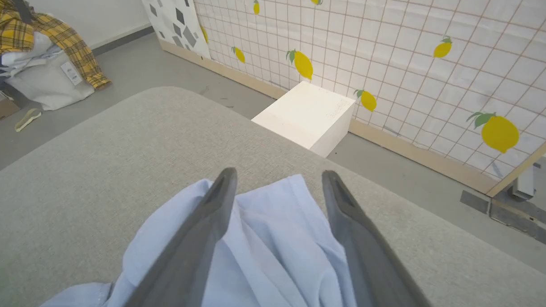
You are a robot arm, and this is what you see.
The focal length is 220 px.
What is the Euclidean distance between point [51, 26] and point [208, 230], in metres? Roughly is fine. About 1.52 metres.
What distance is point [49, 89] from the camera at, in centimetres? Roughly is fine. About 105 centimetres.
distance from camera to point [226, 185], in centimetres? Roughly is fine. About 9 centimetres.
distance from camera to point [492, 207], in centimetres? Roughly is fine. About 62 centimetres.
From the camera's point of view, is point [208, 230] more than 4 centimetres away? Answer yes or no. Yes.
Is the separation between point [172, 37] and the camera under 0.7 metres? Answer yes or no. No.
